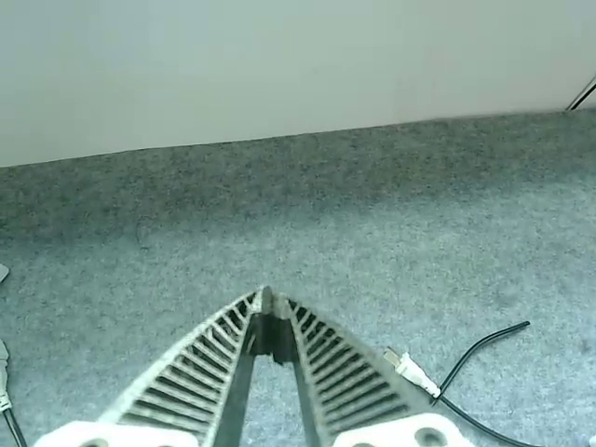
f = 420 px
Please estimate how far the loose two-prong plug at pixel <410, 368> lies from the pale wall at pixel <280, 65>.
Answer: around 0.287m
The point at <120, 185> and the thin black lead at pixel <475, 346>: which of them is farther from the lens?
Answer: the point at <120, 185>
Give the depth of the point at <41, 166> relative to the camera.
Answer: around 0.433m
the depth at the loose two-prong plug at pixel <410, 368>?
Answer: around 0.338m
Please compare the point at <365, 417> and the pale wall at pixel <280, 65> and say which is nearer to the camera.
Answer: the point at <365, 417>
Find the distance between the point at <142, 58> and the camera.
Answer: around 0.357m
